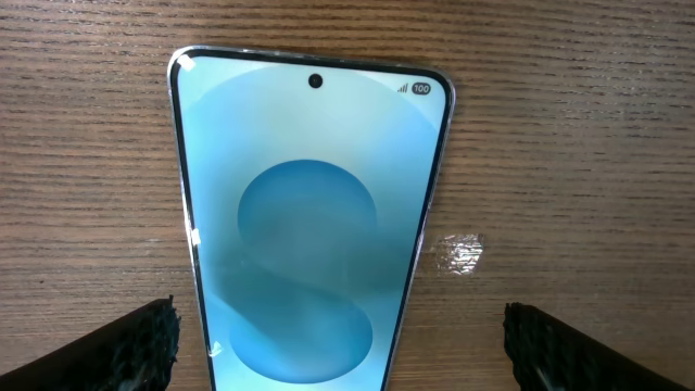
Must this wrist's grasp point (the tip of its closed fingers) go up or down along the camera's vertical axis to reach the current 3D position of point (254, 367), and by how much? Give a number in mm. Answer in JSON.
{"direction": "down", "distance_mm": 32}

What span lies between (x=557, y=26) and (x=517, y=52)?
1.2 cm

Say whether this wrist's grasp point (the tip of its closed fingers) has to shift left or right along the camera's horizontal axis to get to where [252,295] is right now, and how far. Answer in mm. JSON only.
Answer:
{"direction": "left", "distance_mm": 31}

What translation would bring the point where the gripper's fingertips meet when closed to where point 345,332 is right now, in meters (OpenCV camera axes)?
(0.000, 0.016, 0.034)

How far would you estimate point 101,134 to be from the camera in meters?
0.10

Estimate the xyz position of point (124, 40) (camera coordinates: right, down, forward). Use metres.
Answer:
(-0.057, -0.040, 0.089)

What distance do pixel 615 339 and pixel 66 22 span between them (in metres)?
0.23

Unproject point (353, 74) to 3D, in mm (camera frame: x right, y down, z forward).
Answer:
(1, -31, 88)

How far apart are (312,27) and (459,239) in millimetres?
83

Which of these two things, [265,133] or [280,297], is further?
[280,297]

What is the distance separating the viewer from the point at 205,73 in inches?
3.37

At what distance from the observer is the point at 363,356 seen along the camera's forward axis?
13.6 cm

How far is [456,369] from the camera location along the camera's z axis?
0.15 m

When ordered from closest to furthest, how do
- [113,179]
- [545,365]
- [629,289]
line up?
[545,365] < [113,179] < [629,289]

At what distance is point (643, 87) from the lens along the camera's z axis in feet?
0.34

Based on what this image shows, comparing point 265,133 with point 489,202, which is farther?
point 489,202

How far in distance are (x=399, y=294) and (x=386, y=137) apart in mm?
58

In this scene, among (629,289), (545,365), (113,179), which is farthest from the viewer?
(629,289)

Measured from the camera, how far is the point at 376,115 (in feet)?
0.30

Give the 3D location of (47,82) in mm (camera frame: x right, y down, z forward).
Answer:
(-80, -30, 92)

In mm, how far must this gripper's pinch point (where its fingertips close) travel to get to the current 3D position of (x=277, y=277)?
30

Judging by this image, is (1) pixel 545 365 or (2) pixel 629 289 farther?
(2) pixel 629 289

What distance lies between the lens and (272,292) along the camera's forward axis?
0.12 m

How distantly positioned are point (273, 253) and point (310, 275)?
0.047ft

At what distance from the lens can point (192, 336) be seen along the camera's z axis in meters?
0.14

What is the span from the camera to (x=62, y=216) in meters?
0.11

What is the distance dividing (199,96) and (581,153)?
0.12 meters
